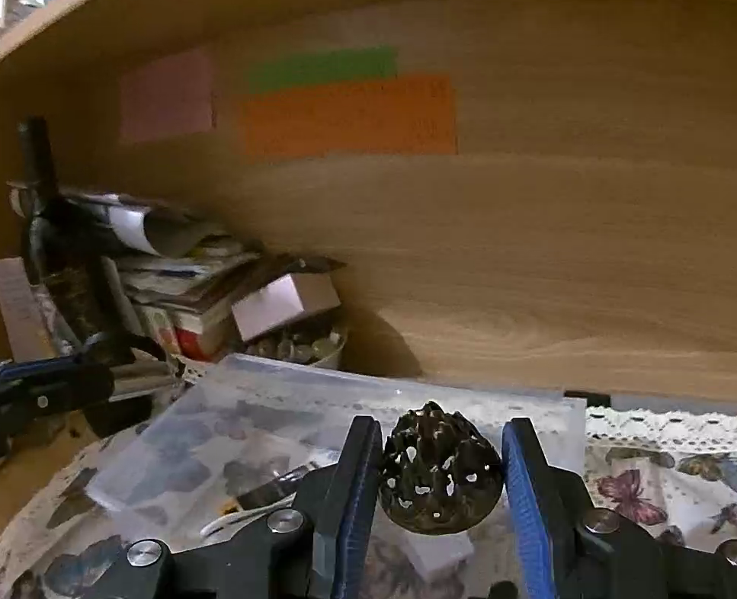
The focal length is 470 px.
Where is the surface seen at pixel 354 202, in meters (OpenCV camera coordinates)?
(-0.013, -0.085, 0.409)

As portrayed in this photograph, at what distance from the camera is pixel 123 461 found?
0.248 meters

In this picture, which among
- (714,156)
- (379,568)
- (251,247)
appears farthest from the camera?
(251,247)

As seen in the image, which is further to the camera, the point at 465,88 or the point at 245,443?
the point at 245,443

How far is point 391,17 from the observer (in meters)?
0.329

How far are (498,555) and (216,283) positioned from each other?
0.304 metres

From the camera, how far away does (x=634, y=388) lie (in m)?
0.374

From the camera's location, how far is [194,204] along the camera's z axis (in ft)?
1.565

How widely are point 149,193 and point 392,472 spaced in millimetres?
495

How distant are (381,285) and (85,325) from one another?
10.64 inches

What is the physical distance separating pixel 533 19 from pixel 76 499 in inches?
20.15

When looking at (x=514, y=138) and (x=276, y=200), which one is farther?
(x=276, y=200)

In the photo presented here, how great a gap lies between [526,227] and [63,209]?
15.31 inches

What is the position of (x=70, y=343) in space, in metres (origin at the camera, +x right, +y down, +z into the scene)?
(-0.258, 0.034, 0.343)

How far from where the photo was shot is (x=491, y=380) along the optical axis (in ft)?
1.408

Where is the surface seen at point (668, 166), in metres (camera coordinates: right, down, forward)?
(0.224, -0.105, 0.294)

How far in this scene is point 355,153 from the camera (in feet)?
1.281

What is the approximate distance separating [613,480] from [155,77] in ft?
1.852

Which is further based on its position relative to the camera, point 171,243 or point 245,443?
point 171,243

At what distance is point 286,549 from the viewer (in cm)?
7.1

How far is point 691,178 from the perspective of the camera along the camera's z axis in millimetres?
289

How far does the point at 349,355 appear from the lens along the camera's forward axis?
1.562ft

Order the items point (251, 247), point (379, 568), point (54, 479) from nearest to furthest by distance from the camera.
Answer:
point (379, 568), point (54, 479), point (251, 247)
